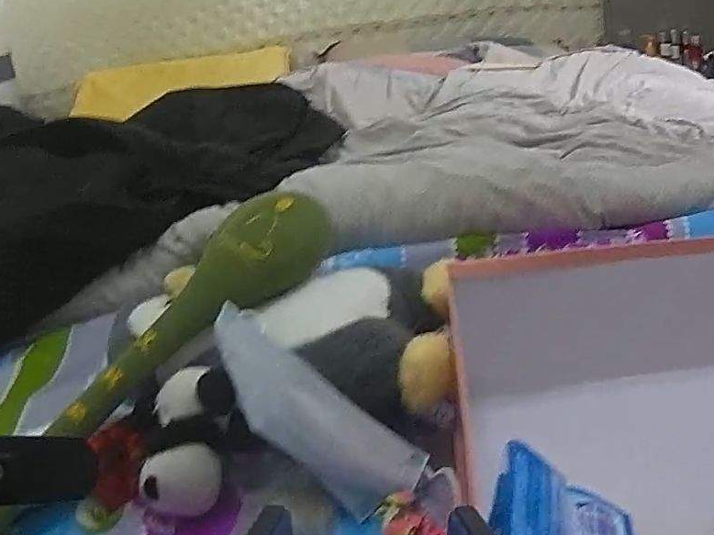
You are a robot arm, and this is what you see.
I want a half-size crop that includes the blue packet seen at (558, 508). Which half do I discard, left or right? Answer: left
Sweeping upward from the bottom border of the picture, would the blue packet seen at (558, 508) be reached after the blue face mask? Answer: no
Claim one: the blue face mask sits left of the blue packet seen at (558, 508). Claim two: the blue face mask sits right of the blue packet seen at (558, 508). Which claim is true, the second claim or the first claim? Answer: the first claim
